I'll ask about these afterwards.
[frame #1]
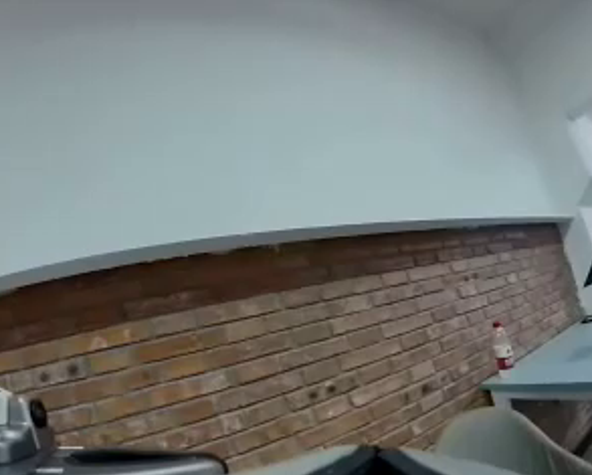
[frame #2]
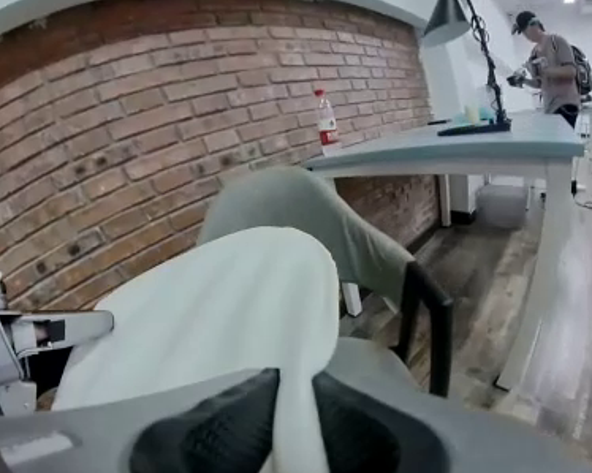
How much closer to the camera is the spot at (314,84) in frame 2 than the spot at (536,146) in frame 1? 75.5 cm
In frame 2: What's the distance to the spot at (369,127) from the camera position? 109.9 cm
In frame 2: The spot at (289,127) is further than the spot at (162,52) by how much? 28.7 cm
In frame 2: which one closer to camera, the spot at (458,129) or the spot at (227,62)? the spot at (458,129)
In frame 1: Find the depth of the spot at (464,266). 118.6 cm
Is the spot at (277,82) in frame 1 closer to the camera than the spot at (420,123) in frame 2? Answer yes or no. yes
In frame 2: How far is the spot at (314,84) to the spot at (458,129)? 57.0 cm
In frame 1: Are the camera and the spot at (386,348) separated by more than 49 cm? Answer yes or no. yes
